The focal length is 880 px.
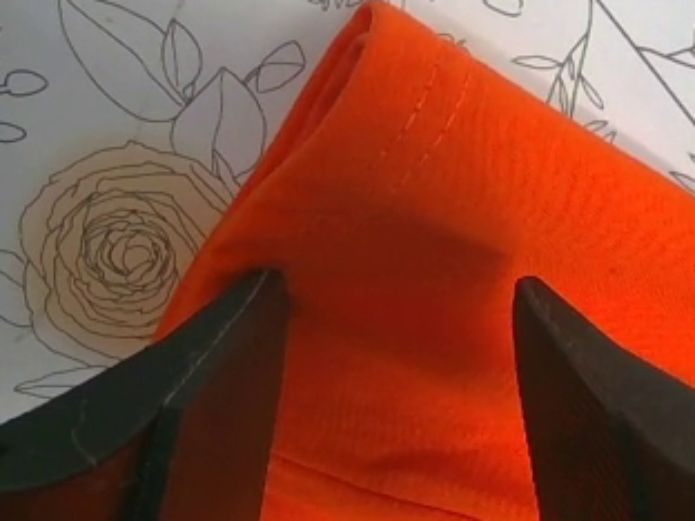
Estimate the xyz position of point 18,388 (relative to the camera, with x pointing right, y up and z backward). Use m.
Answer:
(-0.056, -0.022, -0.155)

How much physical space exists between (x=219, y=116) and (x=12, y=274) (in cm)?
4.3

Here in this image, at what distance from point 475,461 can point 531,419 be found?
51 mm

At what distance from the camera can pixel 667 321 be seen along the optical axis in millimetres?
165

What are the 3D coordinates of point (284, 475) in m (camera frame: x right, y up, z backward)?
(-0.012, -0.040, -0.167)

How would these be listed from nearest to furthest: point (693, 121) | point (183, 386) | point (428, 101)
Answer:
point (183, 386) → point (428, 101) → point (693, 121)

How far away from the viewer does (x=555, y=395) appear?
10.5cm

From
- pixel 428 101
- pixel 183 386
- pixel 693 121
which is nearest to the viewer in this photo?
pixel 183 386

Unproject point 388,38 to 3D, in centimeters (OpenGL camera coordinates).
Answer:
(0.6, 3.4, -13.3)

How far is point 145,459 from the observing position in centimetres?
7.9

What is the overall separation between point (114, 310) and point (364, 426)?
0.163ft

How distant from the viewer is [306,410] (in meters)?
0.16

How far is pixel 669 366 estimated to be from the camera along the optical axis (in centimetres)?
17.0

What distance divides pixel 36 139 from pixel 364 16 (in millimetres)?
56

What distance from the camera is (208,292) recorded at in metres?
0.15

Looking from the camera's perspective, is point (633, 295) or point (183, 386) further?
point (633, 295)

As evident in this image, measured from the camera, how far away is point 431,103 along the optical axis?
0.453ft

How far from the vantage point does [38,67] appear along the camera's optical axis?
0.451 ft

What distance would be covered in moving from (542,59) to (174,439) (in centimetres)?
9.8

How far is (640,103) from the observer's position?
156 millimetres

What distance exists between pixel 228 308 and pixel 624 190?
2.92 inches

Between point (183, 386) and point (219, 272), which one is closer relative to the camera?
point (183, 386)
